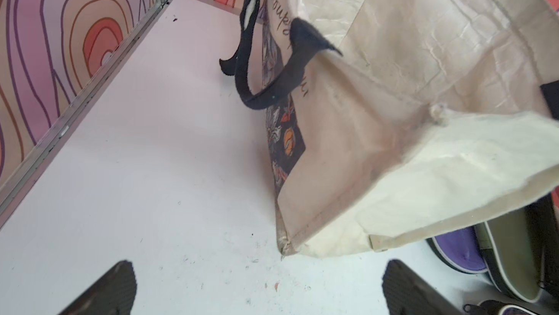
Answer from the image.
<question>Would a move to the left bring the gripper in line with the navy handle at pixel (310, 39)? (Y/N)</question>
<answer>N</answer>
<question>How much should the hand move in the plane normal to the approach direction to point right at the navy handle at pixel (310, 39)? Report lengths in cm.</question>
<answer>right: 3.3, up: 6.4</answer>
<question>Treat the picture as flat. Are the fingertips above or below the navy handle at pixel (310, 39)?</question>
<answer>below</answer>
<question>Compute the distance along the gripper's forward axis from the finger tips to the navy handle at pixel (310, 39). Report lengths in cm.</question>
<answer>10.2</answer>
